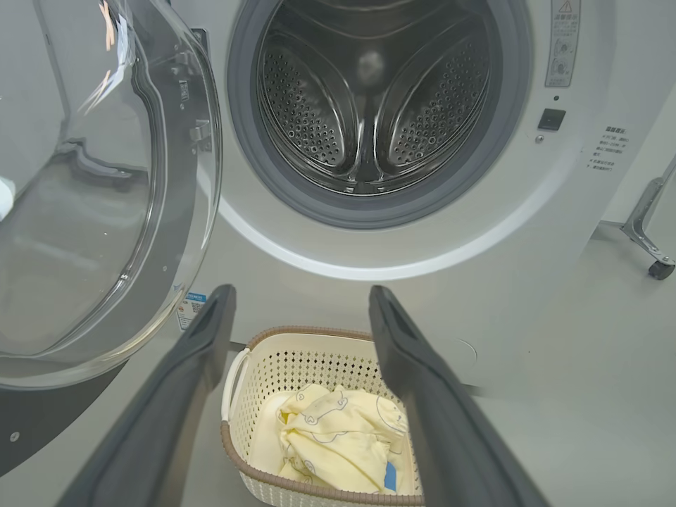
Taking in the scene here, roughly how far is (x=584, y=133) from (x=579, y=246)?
0.461ft

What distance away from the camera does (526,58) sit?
351mm

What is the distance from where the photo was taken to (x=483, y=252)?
18.28 inches

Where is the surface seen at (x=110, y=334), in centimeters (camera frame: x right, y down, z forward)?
(-16.9, 6.1, 24.3)

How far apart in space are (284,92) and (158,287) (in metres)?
0.29

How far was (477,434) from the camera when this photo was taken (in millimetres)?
66

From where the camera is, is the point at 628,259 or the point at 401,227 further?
the point at 628,259

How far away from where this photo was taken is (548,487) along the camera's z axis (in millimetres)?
520

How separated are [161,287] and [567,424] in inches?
26.80

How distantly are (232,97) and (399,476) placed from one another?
535 millimetres

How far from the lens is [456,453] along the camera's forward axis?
64 millimetres

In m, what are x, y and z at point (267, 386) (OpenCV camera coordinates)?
(-0.112, 0.212, 0.551)

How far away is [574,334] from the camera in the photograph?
0.80 metres

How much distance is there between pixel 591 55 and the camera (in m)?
0.34

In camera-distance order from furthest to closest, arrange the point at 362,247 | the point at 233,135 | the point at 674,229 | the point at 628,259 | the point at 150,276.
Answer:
the point at 674,229, the point at 628,259, the point at 362,247, the point at 233,135, the point at 150,276

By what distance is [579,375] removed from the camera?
0.71 meters

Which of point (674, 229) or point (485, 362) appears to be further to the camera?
point (674, 229)

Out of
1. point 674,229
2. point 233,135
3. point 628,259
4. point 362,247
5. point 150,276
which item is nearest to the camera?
point 150,276

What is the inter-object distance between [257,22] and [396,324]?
1.237 ft

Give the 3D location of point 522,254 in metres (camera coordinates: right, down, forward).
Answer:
(0.233, 0.001, 0.463)

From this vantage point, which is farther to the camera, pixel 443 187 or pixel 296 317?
pixel 296 317

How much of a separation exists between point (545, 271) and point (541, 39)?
0.27 meters

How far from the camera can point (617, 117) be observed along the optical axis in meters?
0.36
